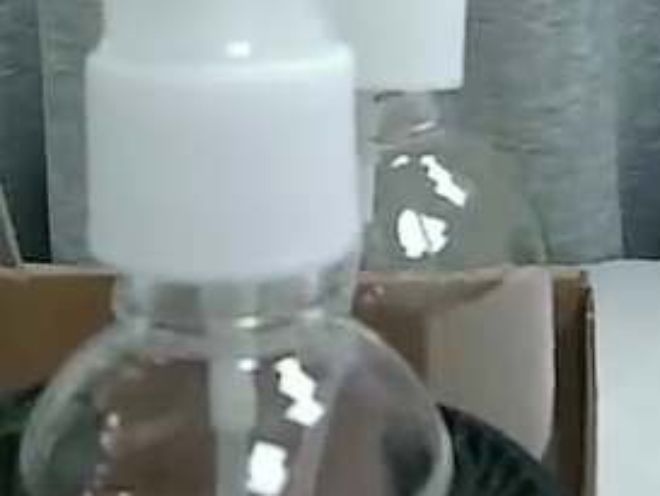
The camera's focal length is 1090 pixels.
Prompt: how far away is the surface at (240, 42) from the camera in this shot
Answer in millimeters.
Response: Roughly 83 millimeters.

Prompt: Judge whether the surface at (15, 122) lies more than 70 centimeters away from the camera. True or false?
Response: False.

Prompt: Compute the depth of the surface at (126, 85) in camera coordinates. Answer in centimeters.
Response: Roughly 8.5 centimeters.

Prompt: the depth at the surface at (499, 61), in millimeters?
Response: Roughly 291 millimeters.

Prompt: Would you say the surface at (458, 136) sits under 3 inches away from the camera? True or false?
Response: False.

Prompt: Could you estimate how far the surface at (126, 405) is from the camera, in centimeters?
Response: Roughly 9.4 centimeters.

